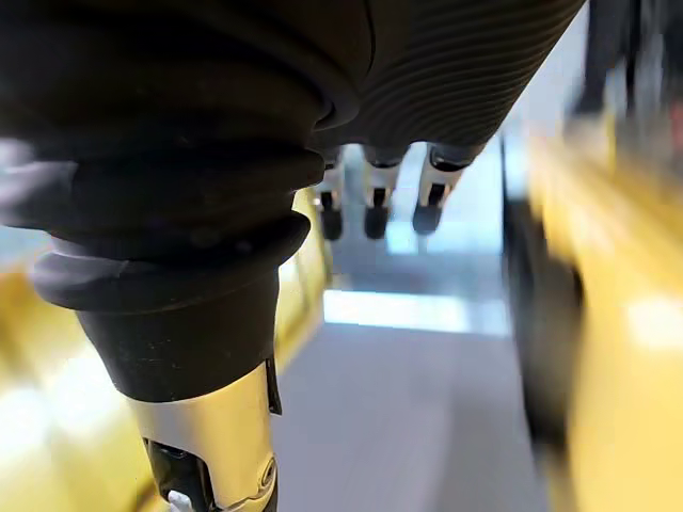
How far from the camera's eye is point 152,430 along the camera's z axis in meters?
0.072

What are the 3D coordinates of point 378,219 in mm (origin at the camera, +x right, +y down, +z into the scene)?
(24, -26, 173)

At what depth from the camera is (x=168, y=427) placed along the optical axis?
72 mm

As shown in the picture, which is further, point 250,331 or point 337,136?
point 337,136

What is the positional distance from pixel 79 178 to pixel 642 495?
346 millimetres

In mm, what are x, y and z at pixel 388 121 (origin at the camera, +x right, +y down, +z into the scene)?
(15, -41, 91)

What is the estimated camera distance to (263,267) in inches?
2.45

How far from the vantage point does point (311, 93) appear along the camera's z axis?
61 millimetres

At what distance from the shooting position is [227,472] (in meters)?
0.077

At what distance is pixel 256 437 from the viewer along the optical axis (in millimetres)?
81

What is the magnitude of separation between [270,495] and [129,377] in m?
0.058

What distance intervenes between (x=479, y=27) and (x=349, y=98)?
0.028 metres

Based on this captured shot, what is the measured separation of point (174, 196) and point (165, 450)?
2.36 inches

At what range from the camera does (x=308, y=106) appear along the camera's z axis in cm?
6.2

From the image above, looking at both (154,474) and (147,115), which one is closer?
(147,115)

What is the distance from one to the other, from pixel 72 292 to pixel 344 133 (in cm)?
7.9

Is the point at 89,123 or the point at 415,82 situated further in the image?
the point at 415,82

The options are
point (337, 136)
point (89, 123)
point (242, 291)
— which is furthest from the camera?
point (337, 136)

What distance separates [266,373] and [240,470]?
2.4 cm

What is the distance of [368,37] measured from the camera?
60mm

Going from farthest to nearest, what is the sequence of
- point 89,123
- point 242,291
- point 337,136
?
point 337,136 → point 242,291 → point 89,123

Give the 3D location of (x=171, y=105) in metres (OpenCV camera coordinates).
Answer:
(-0.023, -0.023, 0.045)

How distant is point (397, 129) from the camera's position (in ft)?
0.310
